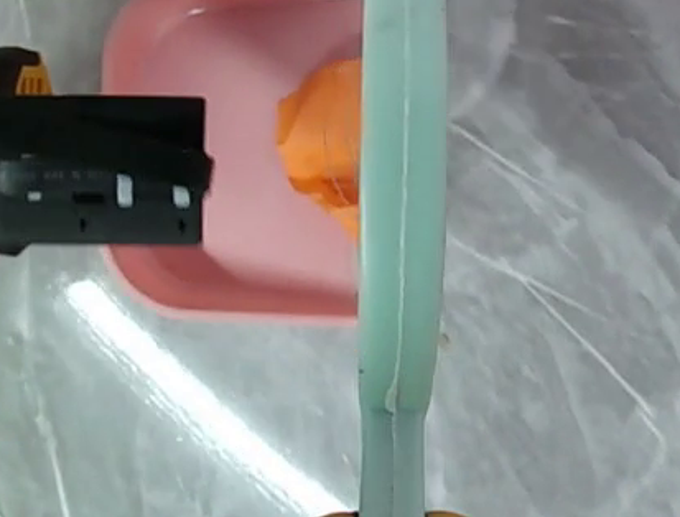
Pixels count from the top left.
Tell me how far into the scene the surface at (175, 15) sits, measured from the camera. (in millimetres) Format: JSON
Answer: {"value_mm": 285}
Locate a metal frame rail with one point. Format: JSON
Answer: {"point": null}
